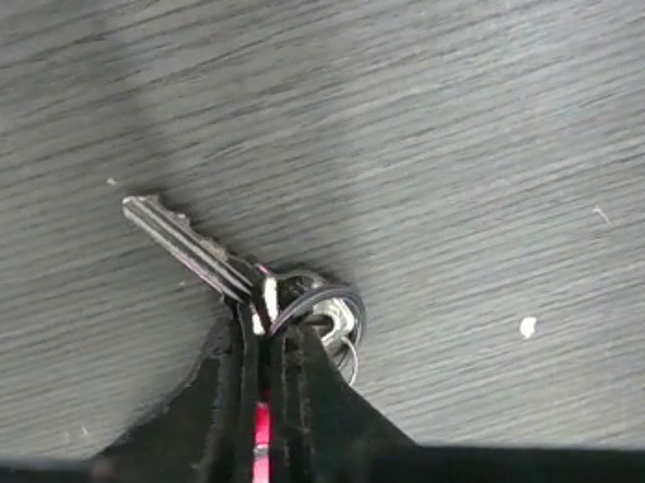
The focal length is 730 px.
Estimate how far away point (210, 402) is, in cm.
9.8
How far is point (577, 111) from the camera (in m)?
0.14
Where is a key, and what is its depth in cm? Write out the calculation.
Pixel: (230, 274)
Edge pixels: (123, 200), (256, 292)
Apparent size = √((256 − 123)² + (292 − 200)²) = 162 px
True size ≈ 3.1 cm
Distance from the camera = focal length × true size ÷ apparent size = 730 × 3.1 ÷ 162 = 14.0 cm
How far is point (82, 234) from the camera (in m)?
0.14
